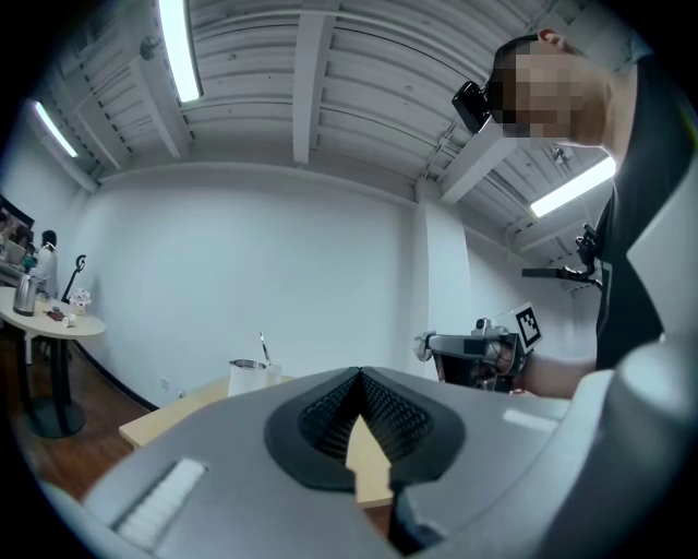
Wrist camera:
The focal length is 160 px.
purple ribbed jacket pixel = Not in the image.
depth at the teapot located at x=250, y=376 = 0.4 m.
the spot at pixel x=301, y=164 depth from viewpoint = 1.3 m.
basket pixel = Not visible.
